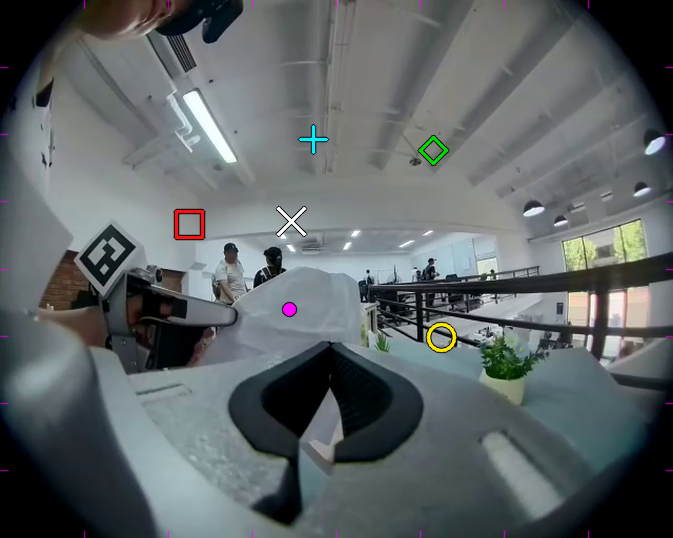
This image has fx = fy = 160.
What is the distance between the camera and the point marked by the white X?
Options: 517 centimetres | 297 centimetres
297 centimetres
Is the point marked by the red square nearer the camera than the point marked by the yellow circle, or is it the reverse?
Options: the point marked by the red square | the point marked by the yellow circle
the point marked by the yellow circle
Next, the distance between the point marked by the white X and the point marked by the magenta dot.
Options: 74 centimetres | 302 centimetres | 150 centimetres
302 centimetres
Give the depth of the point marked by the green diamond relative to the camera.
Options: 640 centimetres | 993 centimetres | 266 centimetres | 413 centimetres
266 centimetres
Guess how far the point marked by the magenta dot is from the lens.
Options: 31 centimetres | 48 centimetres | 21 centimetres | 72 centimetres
21 centimetres
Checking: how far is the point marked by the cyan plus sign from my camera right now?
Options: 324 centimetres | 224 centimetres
224 centimetres
